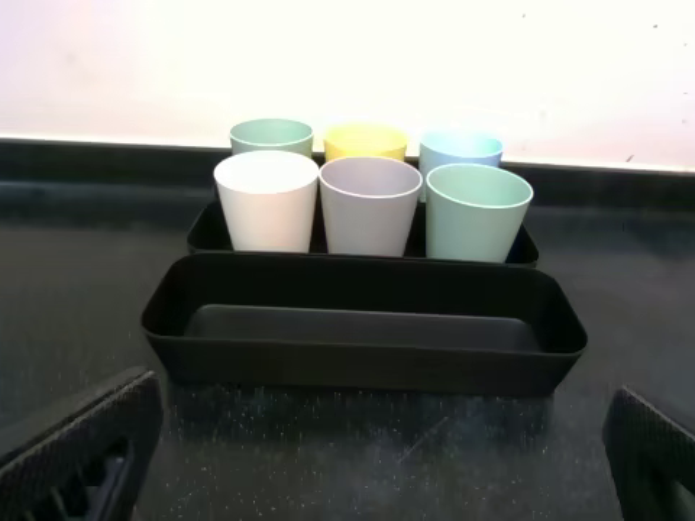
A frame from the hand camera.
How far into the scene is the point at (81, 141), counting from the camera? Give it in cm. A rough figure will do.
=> 49
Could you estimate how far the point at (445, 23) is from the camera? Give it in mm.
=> 419
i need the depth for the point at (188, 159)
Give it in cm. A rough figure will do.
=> 48
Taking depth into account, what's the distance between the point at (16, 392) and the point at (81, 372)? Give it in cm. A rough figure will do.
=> 3
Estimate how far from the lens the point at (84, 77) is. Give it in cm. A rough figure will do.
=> 46
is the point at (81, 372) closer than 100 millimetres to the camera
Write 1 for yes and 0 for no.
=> 0
